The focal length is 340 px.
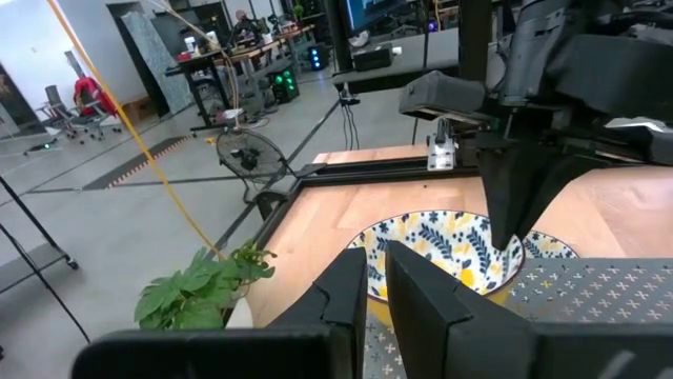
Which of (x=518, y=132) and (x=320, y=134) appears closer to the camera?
(x=518, y=132)

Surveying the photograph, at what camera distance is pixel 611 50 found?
0.167 meters

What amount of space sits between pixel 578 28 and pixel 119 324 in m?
2.181

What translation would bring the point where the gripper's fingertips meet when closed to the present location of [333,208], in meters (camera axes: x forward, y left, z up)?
(0.574, 0.021, -0.013)

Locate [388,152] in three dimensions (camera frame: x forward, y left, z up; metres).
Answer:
(0.841, -0.122, 0.100)

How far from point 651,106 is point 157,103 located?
19.845ft

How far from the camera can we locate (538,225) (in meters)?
0.510

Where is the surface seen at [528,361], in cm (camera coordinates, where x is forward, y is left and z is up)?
(3.7, -2.1, -1.9)

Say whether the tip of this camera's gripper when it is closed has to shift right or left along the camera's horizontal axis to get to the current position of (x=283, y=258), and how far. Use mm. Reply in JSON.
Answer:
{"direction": "left", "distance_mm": 106}

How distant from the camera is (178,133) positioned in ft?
15.503

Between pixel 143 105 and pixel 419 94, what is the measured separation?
236.93 inches

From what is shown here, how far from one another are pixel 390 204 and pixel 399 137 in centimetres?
225.6

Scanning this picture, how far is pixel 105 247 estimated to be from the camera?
2504mm

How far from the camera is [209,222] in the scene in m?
2.471

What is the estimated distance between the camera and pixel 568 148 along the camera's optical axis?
209mm

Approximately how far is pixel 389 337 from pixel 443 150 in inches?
20.65

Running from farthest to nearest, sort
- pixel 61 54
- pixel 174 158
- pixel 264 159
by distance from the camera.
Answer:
pixel 61 54 → pixel 174 158 → pixel 264 159

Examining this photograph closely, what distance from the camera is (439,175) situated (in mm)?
698

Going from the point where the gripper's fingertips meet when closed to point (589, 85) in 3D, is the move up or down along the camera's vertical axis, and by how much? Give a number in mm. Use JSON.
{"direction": "up", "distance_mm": 74}

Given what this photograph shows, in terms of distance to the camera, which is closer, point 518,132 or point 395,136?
point 518,132

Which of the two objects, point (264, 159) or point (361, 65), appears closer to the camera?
point (361, 65)

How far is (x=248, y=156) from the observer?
246.4cm

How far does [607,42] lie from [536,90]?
3.7 cm

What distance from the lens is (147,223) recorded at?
8.799 ft

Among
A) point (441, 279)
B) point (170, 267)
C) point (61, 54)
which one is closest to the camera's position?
point (441, 279)

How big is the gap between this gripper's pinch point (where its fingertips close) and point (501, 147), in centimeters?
14.9

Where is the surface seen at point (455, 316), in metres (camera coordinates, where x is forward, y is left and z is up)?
(0.060, -0.021, -0.022)
